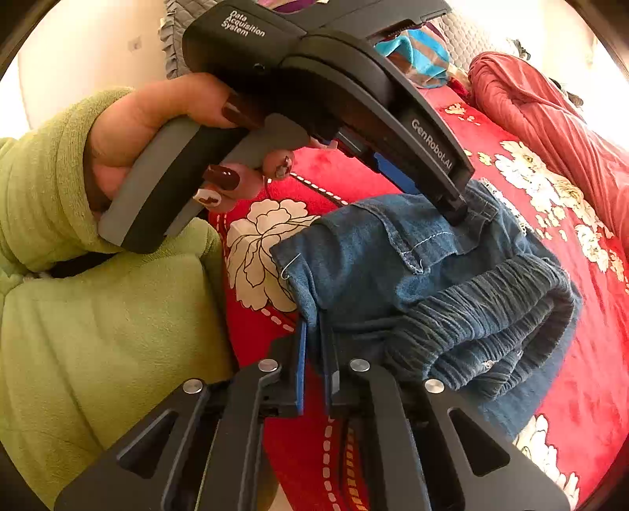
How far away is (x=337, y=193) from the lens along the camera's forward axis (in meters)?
0.211

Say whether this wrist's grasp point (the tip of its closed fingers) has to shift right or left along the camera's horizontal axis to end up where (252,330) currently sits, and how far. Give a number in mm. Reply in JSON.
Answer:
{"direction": "left", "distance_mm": 39}

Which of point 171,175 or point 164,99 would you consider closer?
point 164,99

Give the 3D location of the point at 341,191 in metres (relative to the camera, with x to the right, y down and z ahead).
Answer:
(0.027, -0.061, 0.213)

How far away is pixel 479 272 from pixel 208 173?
16.2 centimetres

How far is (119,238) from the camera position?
99 mm

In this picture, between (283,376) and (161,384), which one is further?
(161,384)

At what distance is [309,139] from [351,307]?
0.087 meters

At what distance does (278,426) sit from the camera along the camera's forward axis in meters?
0.110

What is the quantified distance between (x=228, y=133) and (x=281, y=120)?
0.94 inches

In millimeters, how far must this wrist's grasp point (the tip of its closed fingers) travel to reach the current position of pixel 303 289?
22

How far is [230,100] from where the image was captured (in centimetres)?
7.3

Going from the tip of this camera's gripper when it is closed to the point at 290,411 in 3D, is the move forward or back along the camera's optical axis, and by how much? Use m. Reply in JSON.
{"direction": "back", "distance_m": 0.064}

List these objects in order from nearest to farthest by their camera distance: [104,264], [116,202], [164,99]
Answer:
1. [164,99]
2. [116,202]
3. [104,264]

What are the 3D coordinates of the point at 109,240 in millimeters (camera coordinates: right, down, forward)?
(-112, -10, 98)

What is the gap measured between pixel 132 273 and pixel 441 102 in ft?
2.430

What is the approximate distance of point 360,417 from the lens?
66 millimetres

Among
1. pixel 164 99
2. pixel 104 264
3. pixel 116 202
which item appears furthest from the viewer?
pixel 104 264

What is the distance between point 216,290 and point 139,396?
104mm

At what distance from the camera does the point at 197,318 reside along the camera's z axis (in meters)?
0.145

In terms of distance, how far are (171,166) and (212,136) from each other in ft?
0.076

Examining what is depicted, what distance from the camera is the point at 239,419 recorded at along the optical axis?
54 millimetres

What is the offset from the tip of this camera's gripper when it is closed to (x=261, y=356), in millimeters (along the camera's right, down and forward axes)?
(-31, 22, 5)

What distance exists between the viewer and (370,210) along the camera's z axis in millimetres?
135

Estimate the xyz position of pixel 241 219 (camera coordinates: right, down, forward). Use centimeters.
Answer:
(-5.9, -3.3, 19.4)

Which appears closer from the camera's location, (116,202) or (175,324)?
(116,202)

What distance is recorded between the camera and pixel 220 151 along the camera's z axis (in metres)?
0.094
